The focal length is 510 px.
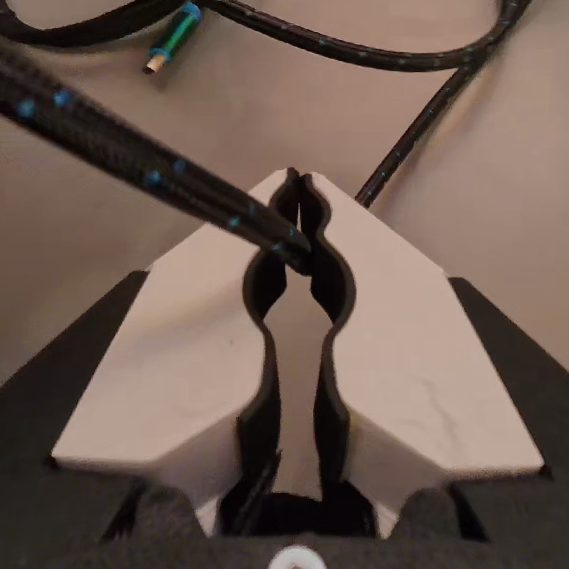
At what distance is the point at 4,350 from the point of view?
24.2cm

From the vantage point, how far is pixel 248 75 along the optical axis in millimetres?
245

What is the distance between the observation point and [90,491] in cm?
6.5

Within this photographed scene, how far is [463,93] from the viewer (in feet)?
0.710

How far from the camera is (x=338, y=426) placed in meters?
0.074

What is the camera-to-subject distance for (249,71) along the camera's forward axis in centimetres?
24.6

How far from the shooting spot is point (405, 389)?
76 mm

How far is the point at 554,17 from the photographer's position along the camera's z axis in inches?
8.41

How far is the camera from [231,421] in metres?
0.072
